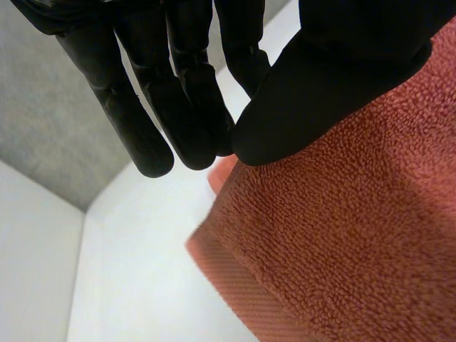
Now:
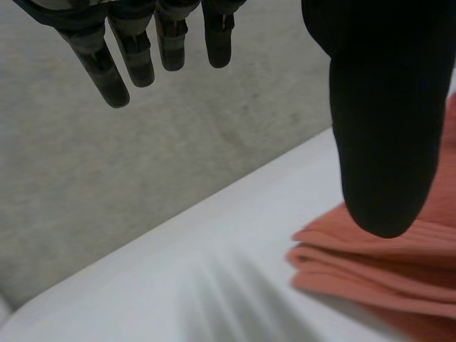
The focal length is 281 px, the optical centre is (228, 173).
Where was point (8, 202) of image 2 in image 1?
[34, 117]
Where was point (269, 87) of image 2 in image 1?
out of view
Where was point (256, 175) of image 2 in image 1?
[269, 29]
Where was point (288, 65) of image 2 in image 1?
out of view
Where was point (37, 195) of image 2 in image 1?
[58, 103]
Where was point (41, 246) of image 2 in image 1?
[83, 152]
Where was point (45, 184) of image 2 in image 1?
[61, 89]
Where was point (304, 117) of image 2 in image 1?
out of view
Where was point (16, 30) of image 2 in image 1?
out of view
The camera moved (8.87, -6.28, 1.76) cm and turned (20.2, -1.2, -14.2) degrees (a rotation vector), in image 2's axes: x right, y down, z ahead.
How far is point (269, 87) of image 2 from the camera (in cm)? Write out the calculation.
Same point in image 1: out of view, so can't triangulate
Estimated depth ~ 71.2 cm
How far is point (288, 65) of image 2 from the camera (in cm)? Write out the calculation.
Same point in image 1: out of view, so can't triangulate
Estimated depth ~ 72.2 cm
